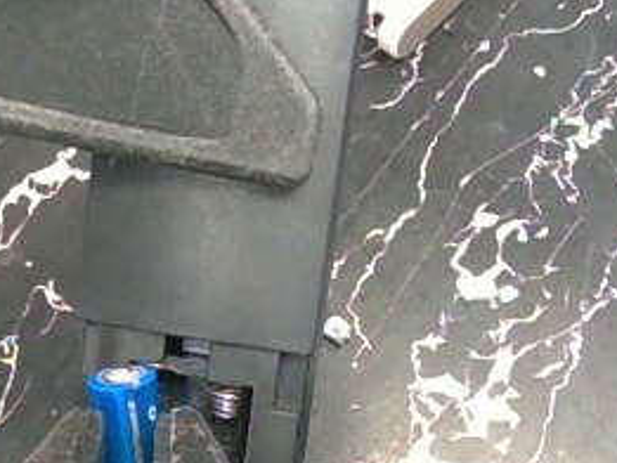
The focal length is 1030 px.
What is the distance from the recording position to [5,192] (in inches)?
18.44

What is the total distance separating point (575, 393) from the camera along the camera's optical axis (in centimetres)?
42.4

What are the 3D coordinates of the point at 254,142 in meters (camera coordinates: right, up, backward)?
(-0.008, 0.012, -0.144)

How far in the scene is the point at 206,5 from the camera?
14.5 centimetres

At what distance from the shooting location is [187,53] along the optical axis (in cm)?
14.5

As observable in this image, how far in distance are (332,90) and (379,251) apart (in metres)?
0.30

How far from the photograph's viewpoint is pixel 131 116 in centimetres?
14.5

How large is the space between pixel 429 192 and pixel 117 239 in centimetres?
31.5

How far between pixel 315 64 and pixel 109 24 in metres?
0.03

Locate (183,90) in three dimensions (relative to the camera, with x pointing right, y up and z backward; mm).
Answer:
(-18, 20, -145)

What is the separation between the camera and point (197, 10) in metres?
0.14

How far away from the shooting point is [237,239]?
149mm

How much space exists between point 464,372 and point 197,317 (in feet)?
0.97

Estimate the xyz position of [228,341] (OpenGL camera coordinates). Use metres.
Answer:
(-0.012, -0.016, -0.149)

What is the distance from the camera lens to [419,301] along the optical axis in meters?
0.44

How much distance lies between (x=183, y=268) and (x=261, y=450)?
30 mm

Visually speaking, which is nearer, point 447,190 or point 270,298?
point 270,298

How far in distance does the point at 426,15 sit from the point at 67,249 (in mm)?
189

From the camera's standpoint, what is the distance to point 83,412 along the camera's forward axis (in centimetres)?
13.7
